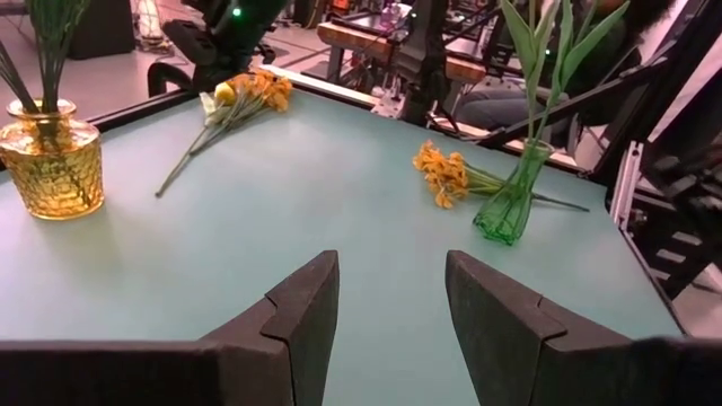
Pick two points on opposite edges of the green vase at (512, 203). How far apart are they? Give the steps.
Actual size ≈ 13.1 cm
Edges: (491, 238), (549, 145)
Size in the image = √((549 − 491)² + (238 − 145)²) = 110 px
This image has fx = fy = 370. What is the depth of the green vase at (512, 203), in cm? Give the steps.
Distance = focal length × actual size / size in the image = 370 × 13.1 / 110 = 44.1 cm
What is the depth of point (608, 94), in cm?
59.0
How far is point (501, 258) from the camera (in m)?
0.44
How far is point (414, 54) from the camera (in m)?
0.63
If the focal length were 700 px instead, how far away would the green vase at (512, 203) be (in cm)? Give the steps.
Distance = focal length × actual size / size in the image = 700 × 13.1 / 110 = 83.4 cm
